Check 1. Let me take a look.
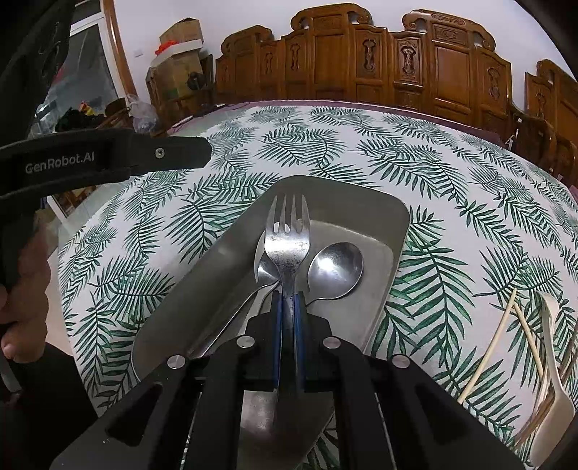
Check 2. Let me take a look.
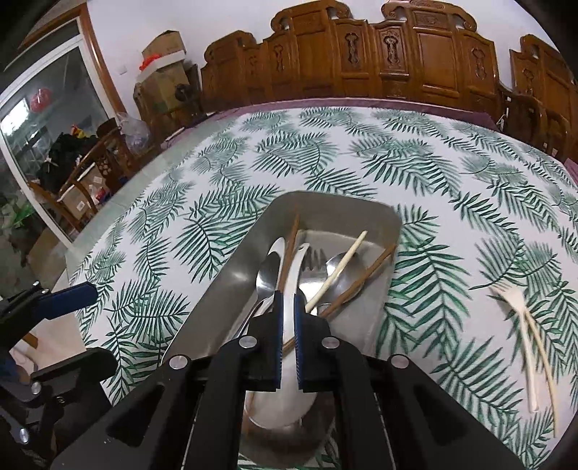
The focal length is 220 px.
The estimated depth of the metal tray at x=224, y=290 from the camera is 177 mm.
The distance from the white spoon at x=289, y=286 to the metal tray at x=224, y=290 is 54 mm.
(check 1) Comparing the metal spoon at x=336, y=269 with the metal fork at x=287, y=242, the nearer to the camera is the metal fork.
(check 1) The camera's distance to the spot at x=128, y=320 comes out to 183 mm.
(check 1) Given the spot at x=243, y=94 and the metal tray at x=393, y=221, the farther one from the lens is the spot at x=243, y=94.
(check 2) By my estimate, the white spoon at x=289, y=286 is 181 mm from the camera.
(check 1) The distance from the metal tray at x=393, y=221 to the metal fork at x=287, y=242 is 100 mm.
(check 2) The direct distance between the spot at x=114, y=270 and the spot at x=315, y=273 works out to 351 mm.
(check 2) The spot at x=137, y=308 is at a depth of 239 mm.
